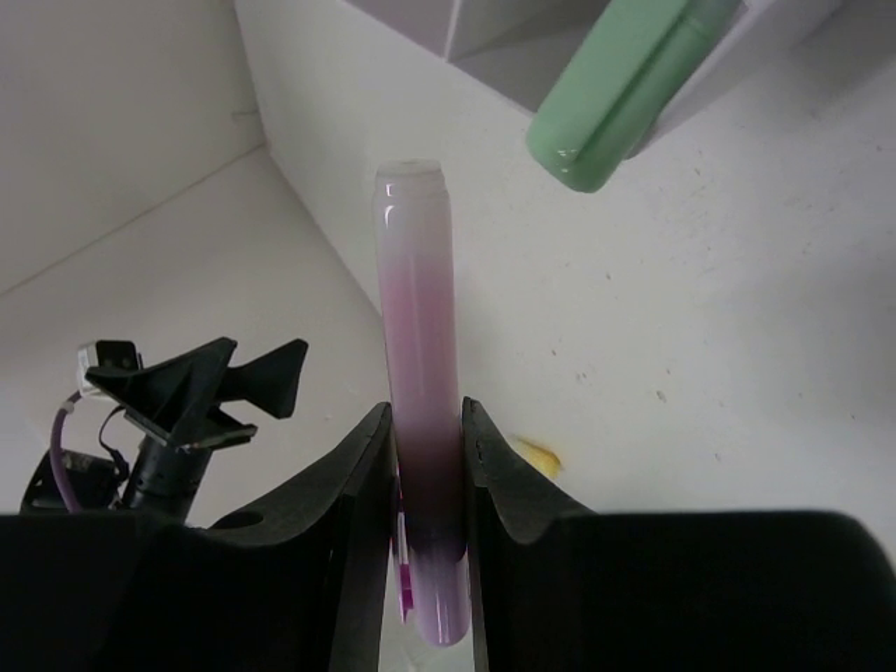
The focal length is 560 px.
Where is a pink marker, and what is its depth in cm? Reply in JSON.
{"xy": [412, 209], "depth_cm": 9.8}
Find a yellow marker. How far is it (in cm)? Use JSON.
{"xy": [539, 451], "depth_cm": 58.8}
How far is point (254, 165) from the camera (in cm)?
95.6
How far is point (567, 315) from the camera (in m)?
0.371
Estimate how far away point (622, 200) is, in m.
0.259
